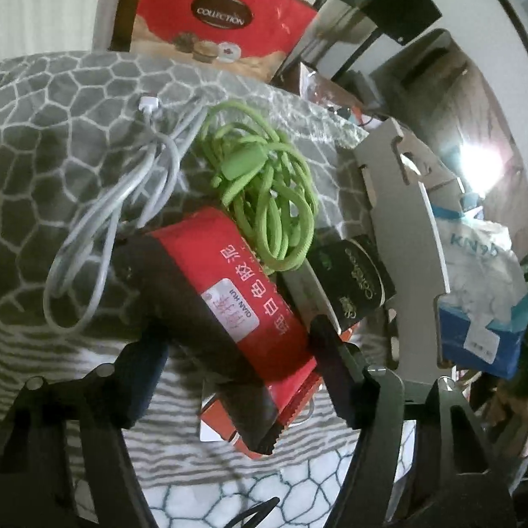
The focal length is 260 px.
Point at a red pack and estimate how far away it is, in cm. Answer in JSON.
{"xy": [196, 271], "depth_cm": 9.8}
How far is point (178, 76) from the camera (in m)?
0.181
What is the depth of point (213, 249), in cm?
10.5
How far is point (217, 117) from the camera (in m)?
0.182
